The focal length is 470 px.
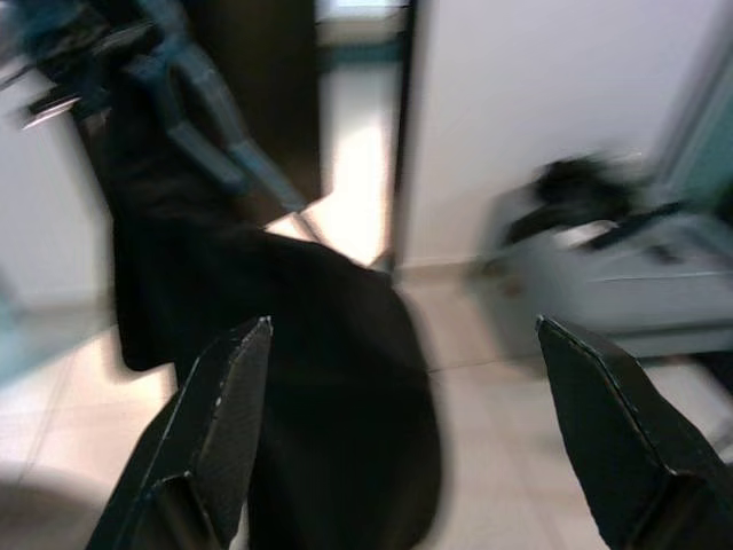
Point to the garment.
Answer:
(309,345)

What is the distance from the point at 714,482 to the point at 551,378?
4.2cm

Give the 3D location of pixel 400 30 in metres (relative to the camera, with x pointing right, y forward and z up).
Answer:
(0.077, 1.024, 0.518)

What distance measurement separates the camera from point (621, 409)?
0.253 ft

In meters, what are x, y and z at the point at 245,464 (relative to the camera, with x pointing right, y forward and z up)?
(-0.022, 0.086, -0.037)

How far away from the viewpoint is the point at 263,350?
4.12 inches

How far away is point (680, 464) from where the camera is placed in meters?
0.067

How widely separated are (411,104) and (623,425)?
3.504 feet

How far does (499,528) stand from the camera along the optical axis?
0.904m

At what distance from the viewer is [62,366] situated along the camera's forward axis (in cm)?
106.2

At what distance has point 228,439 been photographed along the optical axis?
7.8 centimetres

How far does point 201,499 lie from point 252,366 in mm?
30

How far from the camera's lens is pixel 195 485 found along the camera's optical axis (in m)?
0.067

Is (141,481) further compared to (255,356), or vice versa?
(255,356)

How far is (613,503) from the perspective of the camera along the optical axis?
0.256ft
